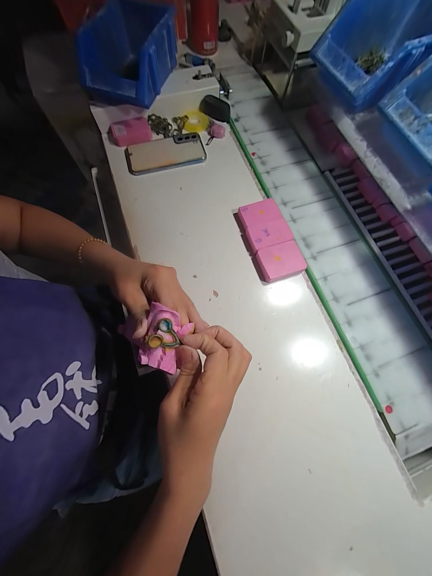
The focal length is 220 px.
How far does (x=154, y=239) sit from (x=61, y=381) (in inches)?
9.50

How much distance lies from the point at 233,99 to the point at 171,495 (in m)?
0.664

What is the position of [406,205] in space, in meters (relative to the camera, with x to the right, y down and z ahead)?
(0.246, -0.106, 0.282)

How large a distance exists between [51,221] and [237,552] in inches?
19.60

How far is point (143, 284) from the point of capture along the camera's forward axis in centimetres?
24.3

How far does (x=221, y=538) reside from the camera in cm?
26.2

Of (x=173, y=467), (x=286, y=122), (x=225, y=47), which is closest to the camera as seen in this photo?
(x=173, y=467)

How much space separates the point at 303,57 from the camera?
42.6cm

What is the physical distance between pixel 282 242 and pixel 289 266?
0.044 m

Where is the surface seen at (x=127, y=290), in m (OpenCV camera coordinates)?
(-0.098, 0.002, 0.240)

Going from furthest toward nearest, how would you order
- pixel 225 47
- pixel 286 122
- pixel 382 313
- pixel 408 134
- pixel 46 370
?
pixel 225 47, pixel 286 122, pixel 382 313, pixel 408 134, pixel 46 370

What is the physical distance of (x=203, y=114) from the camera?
46.6cm

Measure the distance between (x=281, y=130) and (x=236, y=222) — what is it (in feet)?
0.825

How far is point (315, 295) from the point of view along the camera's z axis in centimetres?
35.4

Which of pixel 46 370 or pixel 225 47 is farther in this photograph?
pixel 225 47

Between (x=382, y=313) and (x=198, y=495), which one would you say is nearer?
(x=198, y=495)

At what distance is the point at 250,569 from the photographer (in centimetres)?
25.9

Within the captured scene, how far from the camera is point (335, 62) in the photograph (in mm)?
311

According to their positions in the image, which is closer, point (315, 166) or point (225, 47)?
point (315, 166)

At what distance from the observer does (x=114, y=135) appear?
0.438 metres

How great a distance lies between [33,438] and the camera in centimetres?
20.2

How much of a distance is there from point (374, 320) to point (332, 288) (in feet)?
0.247

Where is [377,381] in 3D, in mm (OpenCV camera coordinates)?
(228, 132, 308)
